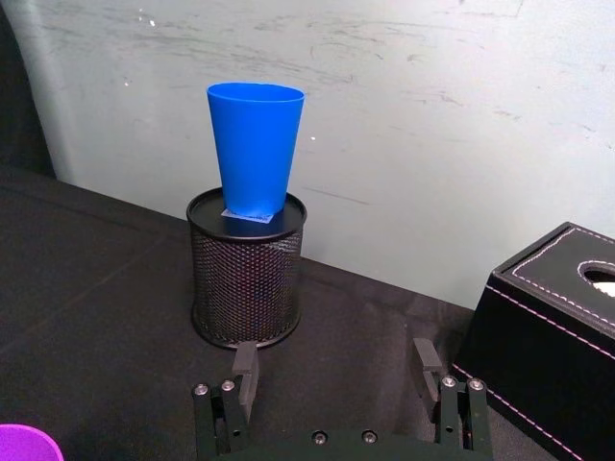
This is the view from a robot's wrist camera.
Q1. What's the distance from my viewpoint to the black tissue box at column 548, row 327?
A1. Approx. 21.0 cm.

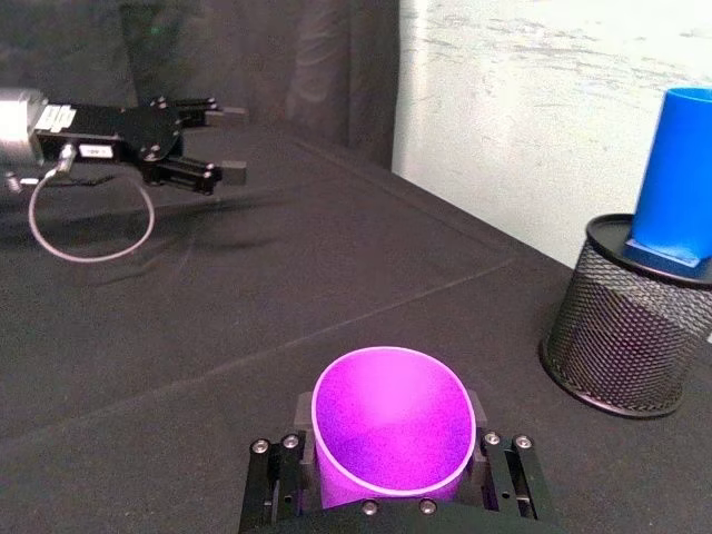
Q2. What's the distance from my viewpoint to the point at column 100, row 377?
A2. Approx. 27.0 cm.

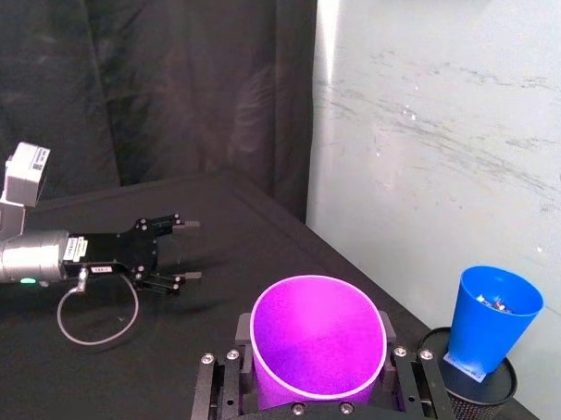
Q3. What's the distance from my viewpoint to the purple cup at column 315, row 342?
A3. Approx. 16.9 cm.

